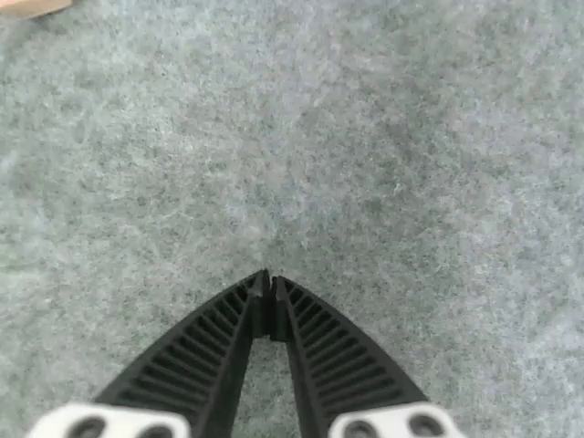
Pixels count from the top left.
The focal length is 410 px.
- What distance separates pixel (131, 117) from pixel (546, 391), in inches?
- Around 6.3 inches.
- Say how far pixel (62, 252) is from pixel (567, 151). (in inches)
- Around 6.7 inches.
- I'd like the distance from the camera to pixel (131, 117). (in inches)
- Around 5.3 inches.
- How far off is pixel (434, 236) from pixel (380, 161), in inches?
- Around 1.2 inches.
